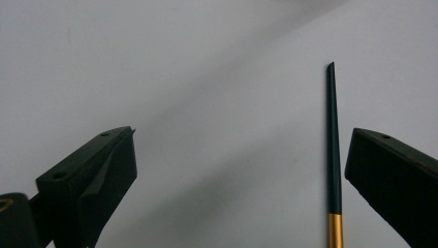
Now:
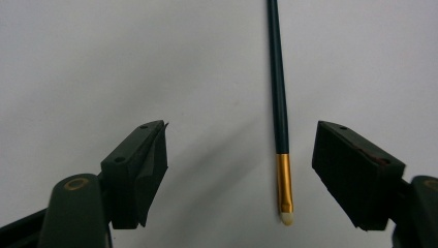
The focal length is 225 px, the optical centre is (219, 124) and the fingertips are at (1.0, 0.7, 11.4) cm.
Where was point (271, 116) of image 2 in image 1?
[325, 176]
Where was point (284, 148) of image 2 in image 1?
[337, 208]
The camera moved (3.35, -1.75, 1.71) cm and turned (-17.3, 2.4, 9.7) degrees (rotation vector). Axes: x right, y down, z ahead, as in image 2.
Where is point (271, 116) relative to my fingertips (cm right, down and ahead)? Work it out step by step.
Match in image 1: (325, 176)
Lens distortion: small
With the camera's turn undone = (325, 176) rotated by (17.3, -2.4, -9.7) degrees = (314, 90)
Parallax in x = 314 - 271 = 43 px
Pixels from centre = 314 - 219 = 95 px
Depth = (focal length · move right - pixels from centre · move ahead) / parallax = (225 · 3.35 - 95 · 1.71) / 43 = (753.75 - 162.45) / 43 = 591.3 / 43 = 13.8 cm
Right of the camera = (x - centre x) · depth / focal length = (271 - 219) · 13.8 / 225 = 3.2 cm
Down from the camera = (y - centre y) · depth / focal length = (116 - 124) · 13.8 / 225 = -0.5 cm
From the fingertips = (right, down, depth) - fingertips = (3.2, -0.5, 13.8) - (1.0, 0.7, 11.4) = (2.2, -1.2, 2.4) cm
Would closing now pinch that exact spot? no
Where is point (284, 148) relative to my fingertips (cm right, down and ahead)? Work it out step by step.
Match in image 1: (337, 208)
Lens distortion: small
With the camera's turn undone = (337, 208) rotated by (17.3, -2.4, -9.7) degrees = (326, 117)
Parallax in x = 326 - 284 = 42 px
Pixels from centre = 326 - 219 = 107 px
Depth = (focal length · move right - pixels from centre · move ahead) / parallax = (225 · 3.35 - 107 · 1.71) / 42 = (753.75 - 182.97) / 42 = 570.78 / 42 = 13.6 cm
Right of the camera = (x - centre x) · depth / focal length = (284 - 219) · 13.6 / 225 = 3.9 cm
Down from the camera = (y - centre y) · depth / focal length = (148 - 124) · 13.6 / 225 = 1.5 cm
From the fingertips = (right, down, depth) - fingertips = (3.9, 1.5, 13.6) - (1.0, 0.7, 11.4) = (2.9, 0.8, 2.2) cm
Would closing now pinch that exact spot? no
